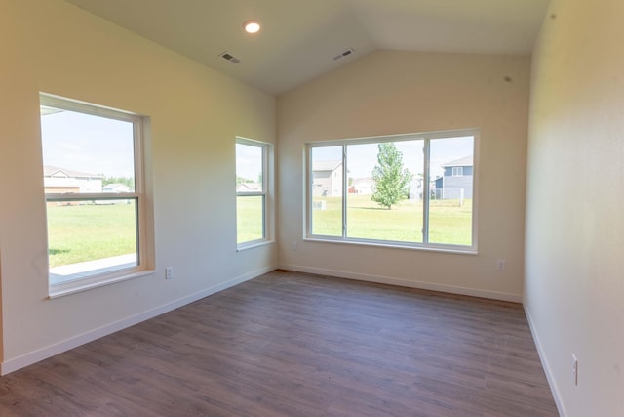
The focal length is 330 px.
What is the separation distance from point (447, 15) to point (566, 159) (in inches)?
76.2

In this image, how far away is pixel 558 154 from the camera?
2275 mm

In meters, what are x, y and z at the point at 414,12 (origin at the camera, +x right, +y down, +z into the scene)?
(1.01, -1.92, 3.26)

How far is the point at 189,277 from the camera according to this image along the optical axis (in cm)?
391

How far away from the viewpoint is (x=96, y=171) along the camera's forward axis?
3082mm

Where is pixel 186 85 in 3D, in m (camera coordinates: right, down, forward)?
(-1.41, -1.38, 3.75)

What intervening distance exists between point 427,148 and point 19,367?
463cm

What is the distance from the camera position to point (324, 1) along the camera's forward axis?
3.25 metres

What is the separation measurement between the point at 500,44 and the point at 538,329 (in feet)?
9.37

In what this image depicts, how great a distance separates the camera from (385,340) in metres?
2.92

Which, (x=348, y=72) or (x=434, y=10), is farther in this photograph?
(x=348, y=72)

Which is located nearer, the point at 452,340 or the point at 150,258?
the point at 452,340

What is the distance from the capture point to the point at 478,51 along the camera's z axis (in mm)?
3863

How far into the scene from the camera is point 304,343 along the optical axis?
113 inches

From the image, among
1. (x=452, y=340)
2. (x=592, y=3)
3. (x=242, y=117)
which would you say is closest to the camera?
(x=592, y=3)

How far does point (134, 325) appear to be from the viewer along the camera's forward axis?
325 cm

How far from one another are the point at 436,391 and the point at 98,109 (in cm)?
357

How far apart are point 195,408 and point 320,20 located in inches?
144

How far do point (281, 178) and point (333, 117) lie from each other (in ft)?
4.18

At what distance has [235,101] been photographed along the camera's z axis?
4.47 m

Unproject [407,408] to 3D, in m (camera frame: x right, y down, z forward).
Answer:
(0.58, 1.22, 2.02)

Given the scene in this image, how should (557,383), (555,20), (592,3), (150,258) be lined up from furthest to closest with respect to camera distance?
1. (150,258)
2. (555,20)
3. (557,383)
4. (592,3)

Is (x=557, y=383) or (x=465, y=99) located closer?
(x=557, y=383)
